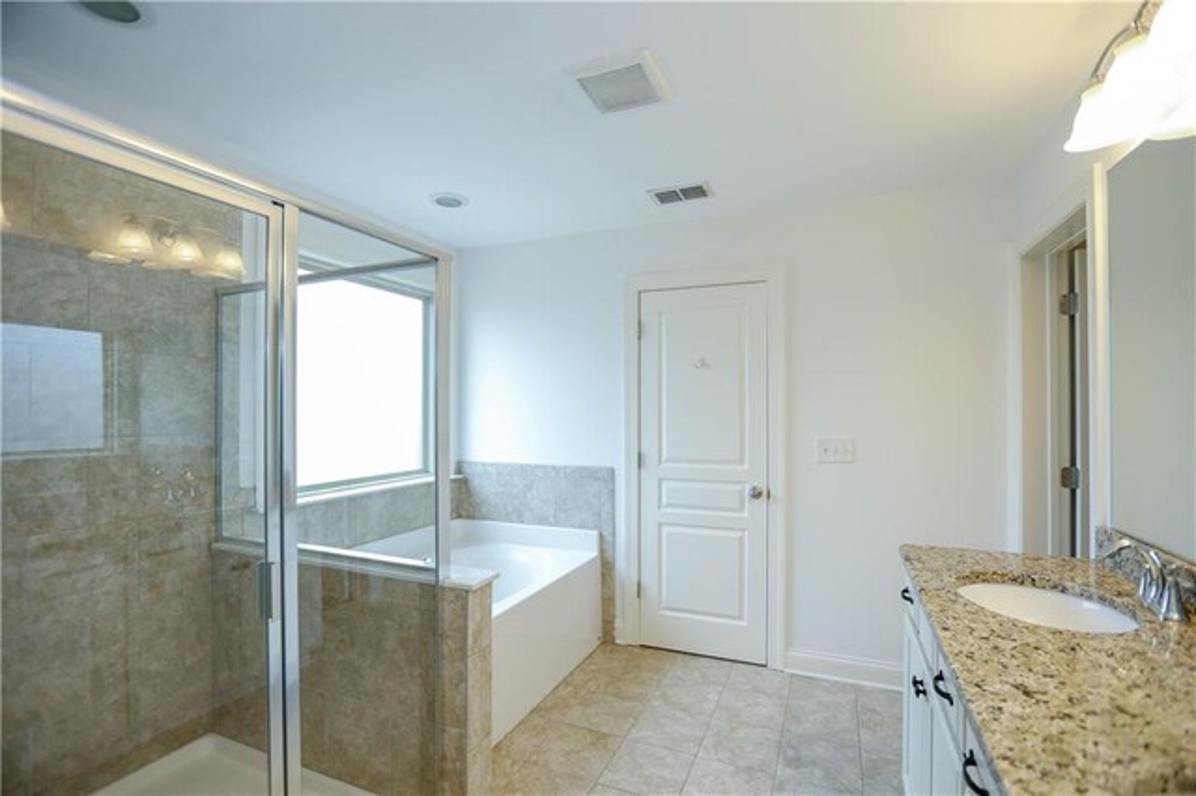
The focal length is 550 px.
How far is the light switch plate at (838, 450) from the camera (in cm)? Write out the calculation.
Opposite edges: (817, 450), (855, 450)
Real span ~ 19.2 cm
Span in the image = 855 - 817 = 38 px
Distance from the camera = focal length * real span / span in the image = 550 * 19.2 / 38 = 277.9 cm
